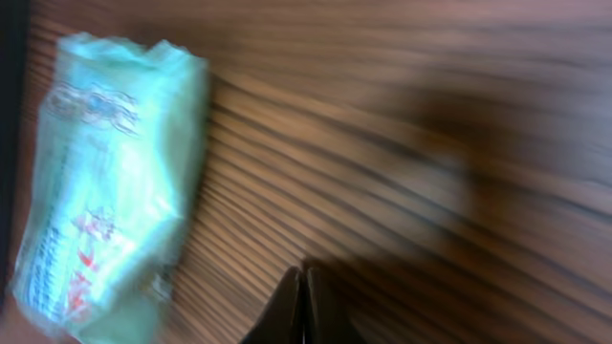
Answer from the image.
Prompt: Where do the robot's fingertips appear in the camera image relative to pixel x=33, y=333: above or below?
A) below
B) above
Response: B

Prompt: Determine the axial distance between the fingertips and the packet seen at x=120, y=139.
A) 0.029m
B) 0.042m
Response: A

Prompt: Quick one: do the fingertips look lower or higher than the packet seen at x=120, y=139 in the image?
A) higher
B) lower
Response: B

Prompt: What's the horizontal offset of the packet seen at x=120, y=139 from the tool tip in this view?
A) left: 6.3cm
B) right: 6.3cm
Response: A

